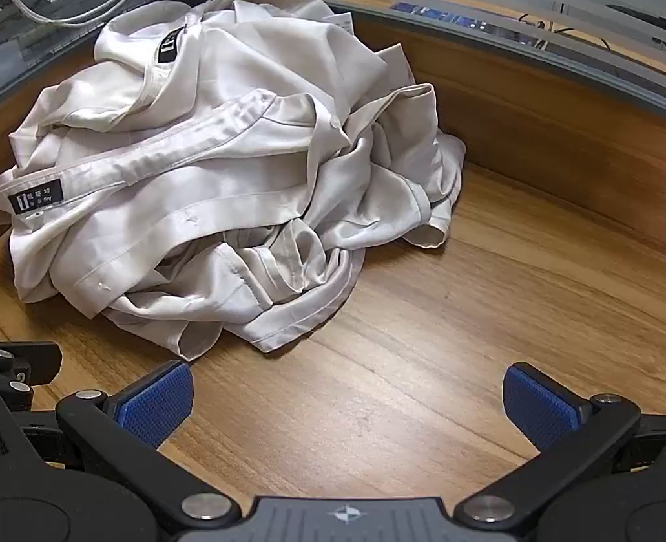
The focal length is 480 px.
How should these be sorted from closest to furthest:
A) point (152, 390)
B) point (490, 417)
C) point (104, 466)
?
1. point (104, 466)
2. point (152, 390)
3. point (490, 417)

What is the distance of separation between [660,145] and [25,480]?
0.48 metres

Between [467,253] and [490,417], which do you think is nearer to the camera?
[490,417]

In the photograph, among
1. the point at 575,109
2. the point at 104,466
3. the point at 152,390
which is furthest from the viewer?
the point at 575,109

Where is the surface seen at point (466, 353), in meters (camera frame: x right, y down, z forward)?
(0.096, 0.060, 0.340)

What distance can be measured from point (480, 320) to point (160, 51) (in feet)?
1.10

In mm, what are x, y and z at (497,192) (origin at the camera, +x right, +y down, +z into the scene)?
(157, -75, 445)

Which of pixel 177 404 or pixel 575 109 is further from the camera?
pixel 575 109

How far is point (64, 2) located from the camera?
389 millimetres

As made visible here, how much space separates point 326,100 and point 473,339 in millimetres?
217

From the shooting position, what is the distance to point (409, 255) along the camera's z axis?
15.59 inches

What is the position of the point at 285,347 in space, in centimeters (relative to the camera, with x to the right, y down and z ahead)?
(-3.4, 5.5, 34.6)

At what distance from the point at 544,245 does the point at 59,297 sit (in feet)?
1.39

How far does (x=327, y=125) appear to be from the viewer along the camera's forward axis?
357 millimetres

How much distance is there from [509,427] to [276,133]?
0.890 feet

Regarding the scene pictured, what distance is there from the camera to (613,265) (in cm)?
39.0

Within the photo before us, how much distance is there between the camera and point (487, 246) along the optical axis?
1.317ft

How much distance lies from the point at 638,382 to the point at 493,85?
0.29 metres

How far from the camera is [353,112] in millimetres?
406

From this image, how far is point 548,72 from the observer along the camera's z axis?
371mm

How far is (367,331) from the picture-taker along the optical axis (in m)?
0.35

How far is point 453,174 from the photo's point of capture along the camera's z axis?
41.5cm

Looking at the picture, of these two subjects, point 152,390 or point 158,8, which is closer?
point 152,390
